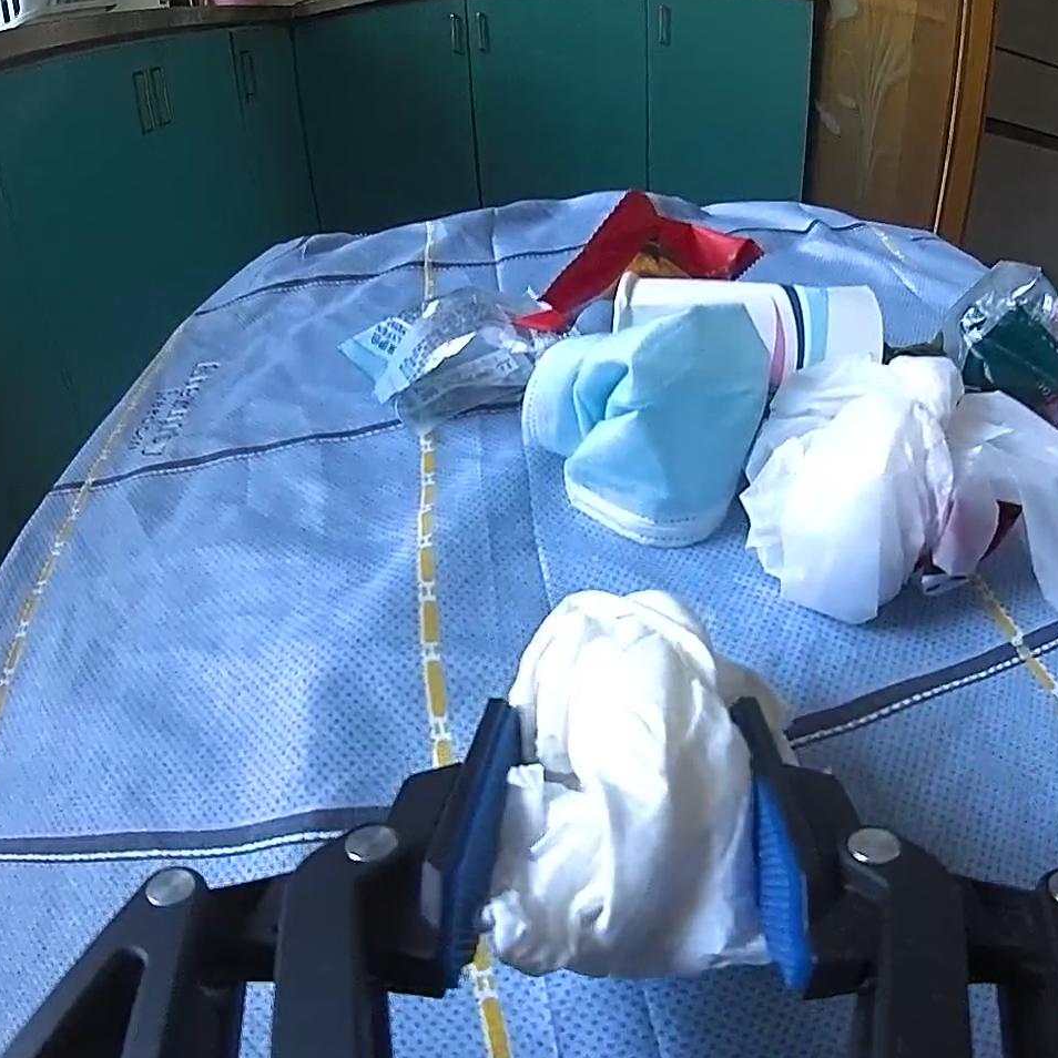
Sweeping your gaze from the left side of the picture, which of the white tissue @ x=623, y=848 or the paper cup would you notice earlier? the white tissue
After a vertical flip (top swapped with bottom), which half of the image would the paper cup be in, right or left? right
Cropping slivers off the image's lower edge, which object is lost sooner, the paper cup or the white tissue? the white tissue
